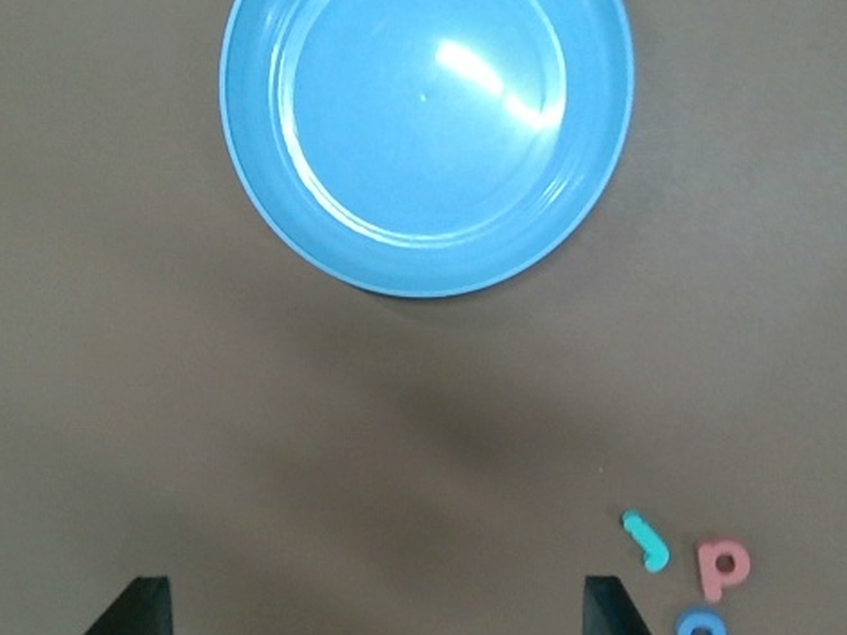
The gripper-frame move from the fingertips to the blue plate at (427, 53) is 0.5 inches right, 7.2 inches up and 7.9 inches forward.
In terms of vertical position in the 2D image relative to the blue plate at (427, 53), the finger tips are further down.
